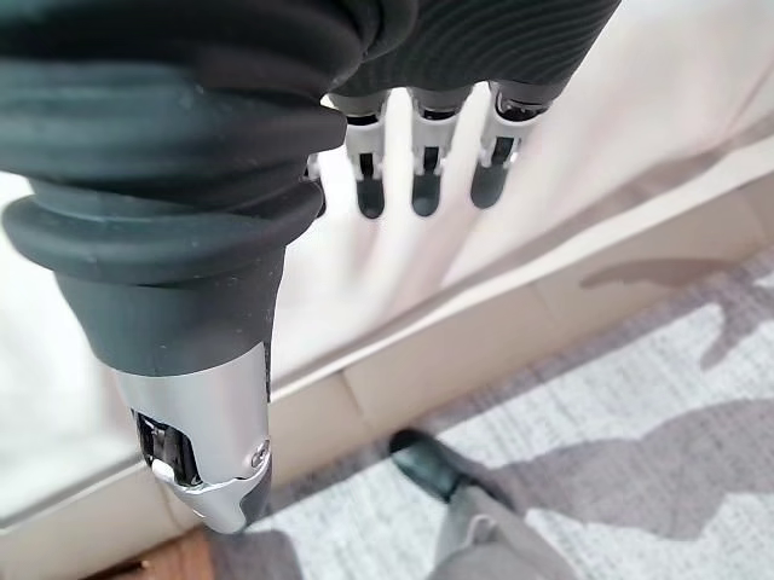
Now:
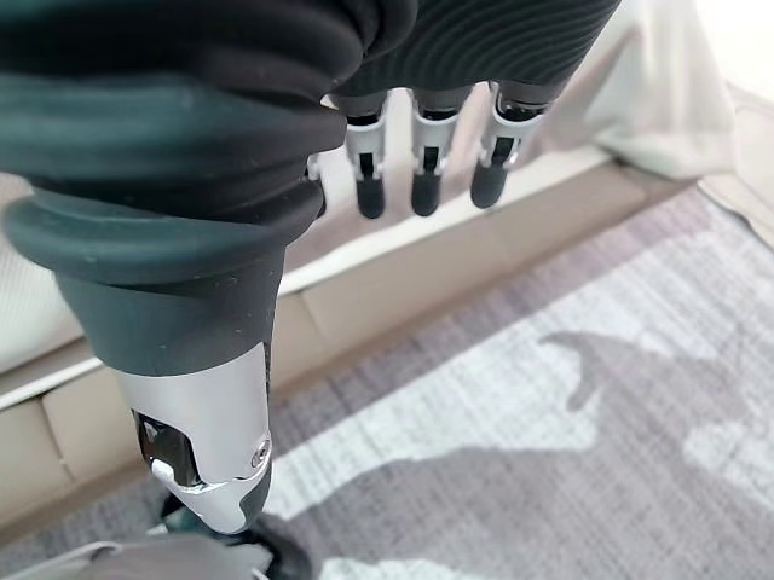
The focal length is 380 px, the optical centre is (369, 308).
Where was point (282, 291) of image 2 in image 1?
[521, 284]
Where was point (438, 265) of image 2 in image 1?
[679, 248]
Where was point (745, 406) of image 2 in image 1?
out of view
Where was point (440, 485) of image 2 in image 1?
[635, 453]
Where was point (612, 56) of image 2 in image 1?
out of view
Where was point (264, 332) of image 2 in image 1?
on the gripper
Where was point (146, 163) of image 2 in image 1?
on the gripper
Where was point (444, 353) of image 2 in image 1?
[640, 323]
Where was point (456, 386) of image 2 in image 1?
[654, 358]
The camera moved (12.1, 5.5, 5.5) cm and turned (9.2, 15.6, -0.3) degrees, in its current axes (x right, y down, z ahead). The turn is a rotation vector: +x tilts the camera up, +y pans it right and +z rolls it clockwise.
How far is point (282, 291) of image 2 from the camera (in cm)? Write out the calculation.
In image 1: (521, 284)
Lens distortion: small
Corrected for the turn = (521, 284) rotated by (-9.2, -15.6, 0.3) degrees = (410, 346)
Parallax in x = 410 - 282 = 128 px
Pixels from centre = 410 - 369 = 41 px
Depth = (focal length * move right - pixels from centre * move ahead) / parallax = (380 * 12.1 - 41 * 5.5) / 128 = (4598 - 225.5) / 128 = 4372.5 / 128 = 34.2 cm
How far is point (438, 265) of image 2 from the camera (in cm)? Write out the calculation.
In image 1: (679, 248)
Lens distortion: small
Corrected for the turn = (679, 248) rotated by (-9.2, -15.6, 0.3) degrees = (533, 315)
Parallax in x = 533 - 438 = 95 px
Pixels from centre = 533 - 369 = 164 px
Depth = (focal length * move right - pixels from centre * move ahead) / parallax = (380 * 12.1 - 164 * 5.5) / 95 = (4598 - 902) / 95 = 3696 / 95 = 38.9 cm
